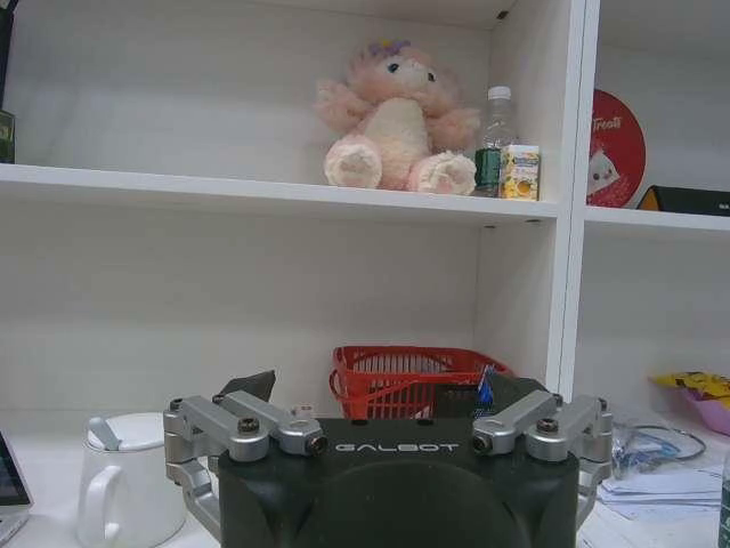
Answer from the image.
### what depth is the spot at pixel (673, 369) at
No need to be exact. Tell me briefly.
Somewhere near 86 cm.

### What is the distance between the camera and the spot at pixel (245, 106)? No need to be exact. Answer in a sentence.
Its depth is about 72 cm.

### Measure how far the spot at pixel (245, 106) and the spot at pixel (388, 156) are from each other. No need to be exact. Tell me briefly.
Around 28 cm.

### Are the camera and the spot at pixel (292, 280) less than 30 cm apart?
Nope

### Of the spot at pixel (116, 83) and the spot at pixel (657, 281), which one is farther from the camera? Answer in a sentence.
The farther one is the spot at pixel (657, 281).

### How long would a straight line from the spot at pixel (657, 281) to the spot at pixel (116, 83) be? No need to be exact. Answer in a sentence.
I get 101 cm.

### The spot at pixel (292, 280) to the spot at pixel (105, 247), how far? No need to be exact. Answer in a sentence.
It comes to 30 cm.

